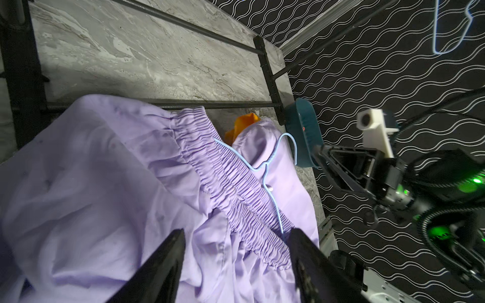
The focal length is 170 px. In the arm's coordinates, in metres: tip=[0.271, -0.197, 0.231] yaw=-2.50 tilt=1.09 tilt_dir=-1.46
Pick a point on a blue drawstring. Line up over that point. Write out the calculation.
Blue drawstring: pixel (266, 162)
Spot straight below the gripper: (181, 233)
Offset right in the image ≈ 0.130 m
Offset up in the image ≈ 0.086 m
Image right, in the arm's axes = (cos(yaw), sin(yaw)) = (cos(-2.50), sin(-2.50)) = (-0.801, -0.598)
Image up, in the arm's axes = (-sin(yaw), cos(yaw)) = (0.598, -0.801)
Move = offset right × image right + offset up × image up = 0.130 × (-0.801, -0.598) + 0.086 × (0.598, -0.801) = (-0.053, -0.147) m
Goal = tip + move = (0.271, -0.197) + (-0.053, -0.147) = (0.218, -0.344) m
Length of the move = √((-0.053)² + (-0.147)²) = 0.156 m
Lined up to begin with (within 0.02 m)? 0.156 ≥ 0.02, so no
